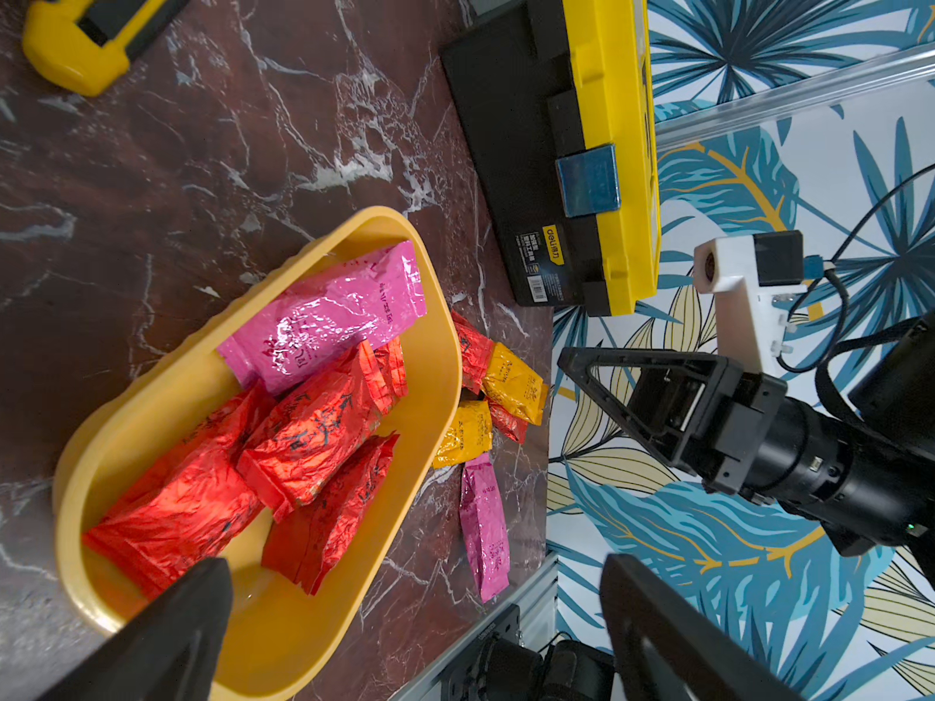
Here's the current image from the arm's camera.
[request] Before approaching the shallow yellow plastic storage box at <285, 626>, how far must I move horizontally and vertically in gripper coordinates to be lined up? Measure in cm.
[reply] left 7.1 centimetres, then down 13.6 centimetres
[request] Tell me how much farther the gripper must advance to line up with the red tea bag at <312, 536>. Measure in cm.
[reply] around 9.6 centimetres
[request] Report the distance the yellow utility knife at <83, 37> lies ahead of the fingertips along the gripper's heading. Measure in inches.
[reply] around 5.4 inches
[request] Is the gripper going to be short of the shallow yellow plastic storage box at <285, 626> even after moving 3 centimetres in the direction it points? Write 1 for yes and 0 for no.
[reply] 1
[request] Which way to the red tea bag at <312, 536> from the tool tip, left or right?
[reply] left
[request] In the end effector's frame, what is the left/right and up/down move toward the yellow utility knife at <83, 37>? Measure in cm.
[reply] left 13.8 centimetres, then up 12.3 centimetres
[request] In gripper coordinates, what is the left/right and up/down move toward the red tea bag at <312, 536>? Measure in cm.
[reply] left 5.9 centimetres, then down 10.7 centimetres
